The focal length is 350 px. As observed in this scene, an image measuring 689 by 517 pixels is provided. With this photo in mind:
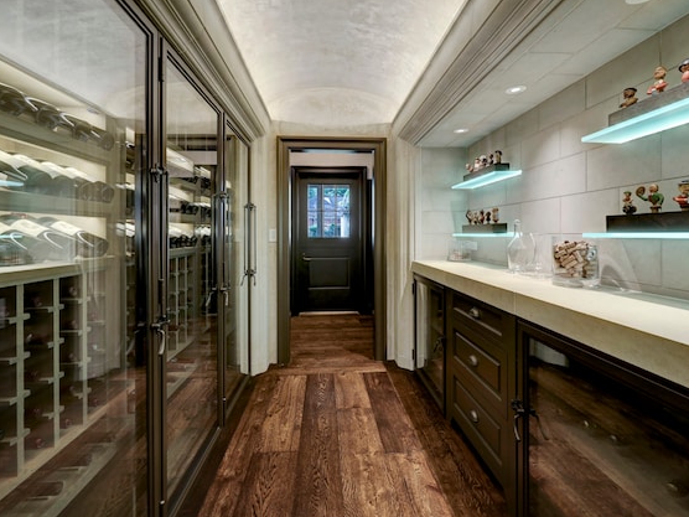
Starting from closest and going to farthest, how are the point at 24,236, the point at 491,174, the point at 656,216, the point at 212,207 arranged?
1. the point at 24,236
2. the point at 656,216
3. the point at 212,207
4. the point at 491,174

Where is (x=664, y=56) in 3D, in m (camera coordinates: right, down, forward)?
(1.20, -0.76, 1.32)

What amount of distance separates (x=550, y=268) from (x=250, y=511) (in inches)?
77.1

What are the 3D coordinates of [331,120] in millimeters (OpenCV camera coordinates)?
(-124, -1280, 3286)

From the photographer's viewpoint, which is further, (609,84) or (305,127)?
(305,127)

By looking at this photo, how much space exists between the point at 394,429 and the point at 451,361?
563mm

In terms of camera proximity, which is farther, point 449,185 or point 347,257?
point 347,257

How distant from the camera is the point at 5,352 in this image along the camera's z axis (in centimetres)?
81

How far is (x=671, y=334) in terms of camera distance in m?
0.82

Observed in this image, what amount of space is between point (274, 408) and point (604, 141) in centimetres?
245

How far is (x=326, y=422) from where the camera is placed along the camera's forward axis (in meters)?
2.30

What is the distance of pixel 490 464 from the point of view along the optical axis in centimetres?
165

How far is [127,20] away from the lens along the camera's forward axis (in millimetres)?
1168

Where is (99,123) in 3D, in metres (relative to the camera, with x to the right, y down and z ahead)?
(-0.74, -0.41, 1.07)

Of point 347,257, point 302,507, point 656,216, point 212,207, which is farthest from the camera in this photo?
point 347,257

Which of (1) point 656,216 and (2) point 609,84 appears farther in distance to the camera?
(2) point 609,84

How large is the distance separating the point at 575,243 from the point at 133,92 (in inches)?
74.1

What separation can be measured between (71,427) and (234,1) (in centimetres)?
221

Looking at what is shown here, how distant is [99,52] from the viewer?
1070mm

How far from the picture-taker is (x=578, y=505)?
107 cm

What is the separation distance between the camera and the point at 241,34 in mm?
2316

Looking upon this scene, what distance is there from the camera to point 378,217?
3.33 meters

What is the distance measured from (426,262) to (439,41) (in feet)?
5.08
